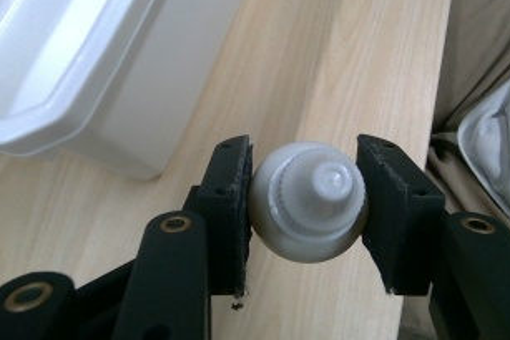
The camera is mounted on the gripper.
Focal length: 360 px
1. closest to cam between the ribbed cap @ (308, 198) and the bin @ (87, 67)?
[A] the ribbed cap
[B] the bin
A
